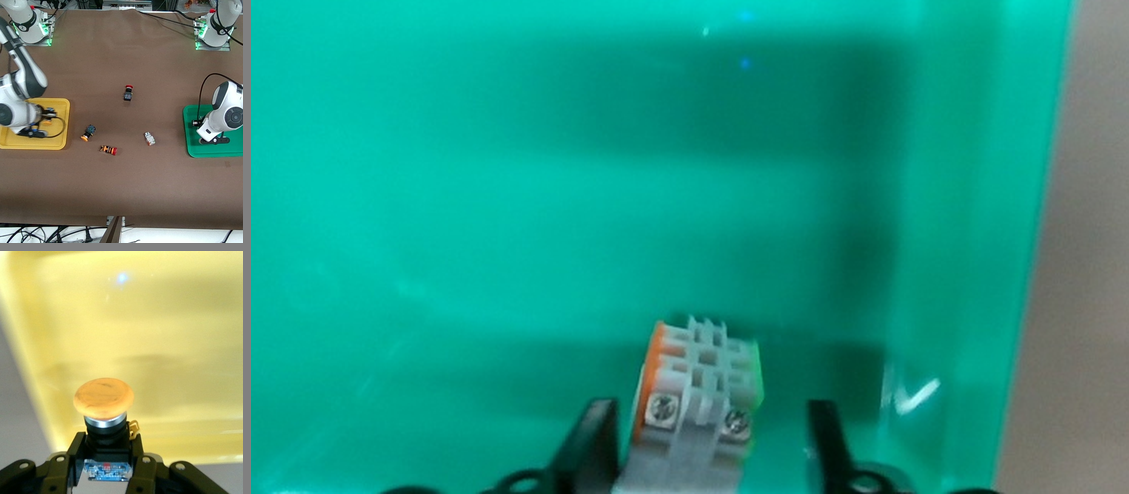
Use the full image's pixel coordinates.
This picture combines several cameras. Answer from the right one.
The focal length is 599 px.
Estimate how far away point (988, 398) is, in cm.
16.7
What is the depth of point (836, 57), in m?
0.15
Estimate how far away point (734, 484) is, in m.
0.15
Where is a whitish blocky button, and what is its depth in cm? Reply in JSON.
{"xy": [690, 424], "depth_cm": 14.3}
